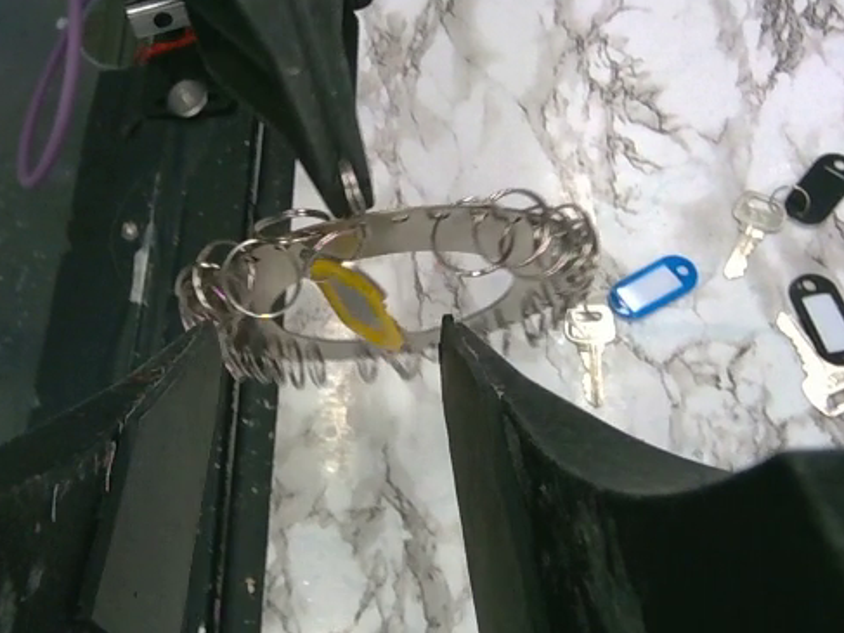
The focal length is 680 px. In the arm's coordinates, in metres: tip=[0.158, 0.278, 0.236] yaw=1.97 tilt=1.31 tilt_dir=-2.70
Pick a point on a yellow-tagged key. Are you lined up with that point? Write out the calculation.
Yellow-tagged key: pixel (357, 300)
Going straight down, the gripper lands at: (425, 468)
Offset right in the image ≈ 0.001 m
Offset up in the image ≈ 0.019 m
Image right, in the arm's axes = (cos(yaw), sin(yaw)) = (cos(1.97), sin(1.97)) = (-0.389, 0.921)
Image up, in the arm's axes = (-sin(yaw), cos(yaw)) = (-0.921, -0.389)
Move = offset right × image right + offset up × image up = 0.001 × (-0.389, 0.921) + 0.019 × (-0.921, -0.389) = (-0.018, -0.006) m
New position = tip + move = (0.158, 0.278) + (-0.018, -0.006) = (0.140, 0.272) m
Length of the move = √((-0.018)² + (-0.006)²) = 0.019 m
Lined up (within 0.02 m)? 0.019 < 0.02, so yes
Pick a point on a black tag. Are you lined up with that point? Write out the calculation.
Black tag: pixel (815, 196)
Going straight down, the gripper lands at: (425, 468)
Offset right in the image ≈ 0.216 m
Offset up in the image ≈ 0.127 m
Image right, in the arm's axes = (cos(yaw), sin(yaw)) = (cos(1.97), sin(1.97)) = (-0.389, 0.921)
Image up, in the arm's axes = (-sin(yaw), cos(yaw)) = (-0.921, -0.389)
Move = offset right × image right + offset up × image up = 0.216 × (-0.389, 0.921) + 0.127 × (-0.921, -0.389) = (-0.201, 0.150) m
New position = tip + move = (0.158, 0.278) + (-0.201, 0.150) = (-0.043, 0.428) m
Length of the move = √((-0.201)² + 0.150²) = 0.251 m
Lined up (within 0.02 m)? 0.251 ≥ 0.02, so no
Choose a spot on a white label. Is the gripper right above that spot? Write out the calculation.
White label: pixel (831, 326)
Going straight down, the gripper lands at: (425, 468)
Offset right in the image ≈ 0.205 m
Offset up in the image ≈ 0.057 m
Image right, in the arm's axes = (cos(yaw), sin(yaw)) = (cos(1.97), sin(1.97)) = (-0.389, 0.921)
Image up, in the arm's axes = (-sin(yaw), cos(yaw)) = (-0.921, -0.389)
Move = offset right × image right + offset up × image up = 0.205 × (-0.389, 0.921) + 0.057 × (-0.921, -0.389) = (-0.132, 0.167) m
New position = tip + move = (0.158, 0.278) + (-0.132, 0.167) = (0.026, 0.445) m
Length of the move = √((-0.132)² + 0.167²) = 0.213 m
Lined up (within 0.02 m)? 0.213 ≥ 0.02, so no
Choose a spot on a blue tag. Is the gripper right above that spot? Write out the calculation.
Blue tag: pixel (669, 278)
Going straight down, the gripper lands at: (425, 468)
Offset right in the image ≈ 0.135 m
Offset up in the image ≈ 0.089 m
Image right, in the arm's axes = (cos(yaw), sin(yaw)) = (cos(1.97), sin(1.97)) = (-0.389, 0.921)
Image up, in the arm's axes = (-sin(yaw), cos(yaw)) = (-0.921, -0.389)
Move = offset right × image right + offset up × image up = 0.135 × (-0.389, 0.921) + 0.089 × (-0.921, -0.389) = (-0.134, 0.090) m
New position = tip + move = (0.158, 0.278) + (-0.134, 0.090) = (0.024, 0.368) m
Length of the move = √((-0.134)² + 0.090²) = 0.161 m
Lined up (within 0.02 m)? 0.161 ≥ 0.02, so no
